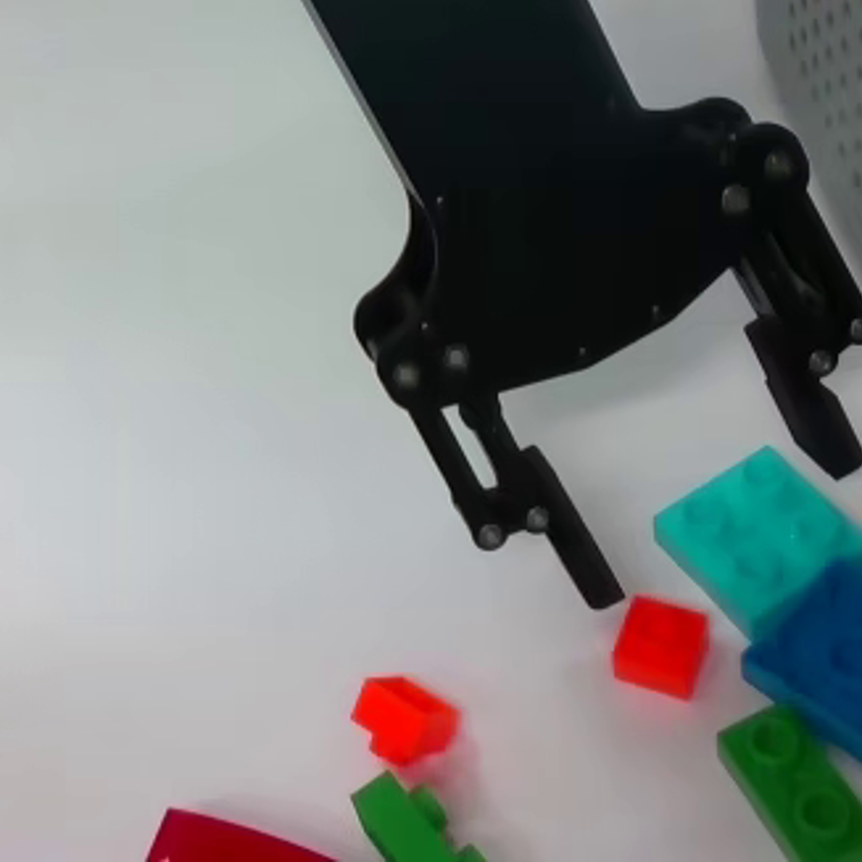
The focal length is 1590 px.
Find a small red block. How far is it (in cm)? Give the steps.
Position in the image: (657, 641)
Endpoints: (617, 634), (705, 660)
Apparent size = √((705 − 617)² + (660 − 634)²) = 92 px
Physical size ≈ 1.8 cm
Depth = focal length × physical size / apparent size = 1590 × 1.8 / 92 = 31.1 cm
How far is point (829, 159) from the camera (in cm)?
38.2
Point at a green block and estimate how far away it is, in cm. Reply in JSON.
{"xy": [794, 773], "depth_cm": 29.7}
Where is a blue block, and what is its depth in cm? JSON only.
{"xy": [858, 657], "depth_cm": 30.8}
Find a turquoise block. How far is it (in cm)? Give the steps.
Position in the image: (757, 541)
Endpoints: (696, 584), (824, 496)
Apparent size = √((824 − 696)² + (584 − 496)²) = 155 px
Physical size ≈ 3.2 cm
Depth = focal length × physical size / apparent size = 1590 × 3.2 / 155 = 32.8 cm
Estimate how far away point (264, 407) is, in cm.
40.5
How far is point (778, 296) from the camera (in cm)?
29.5
